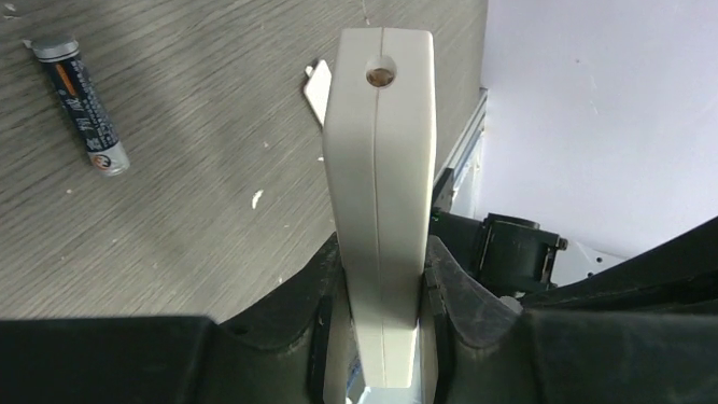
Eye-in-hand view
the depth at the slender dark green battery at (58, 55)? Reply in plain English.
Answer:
Along the camera's viewing axis, the slender dark green battery at (58, 55) is 0.12 meters out.
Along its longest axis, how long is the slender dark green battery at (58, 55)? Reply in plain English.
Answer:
At full length, the slender dark green battery at (58, 55) measures close to 0.04 meters.
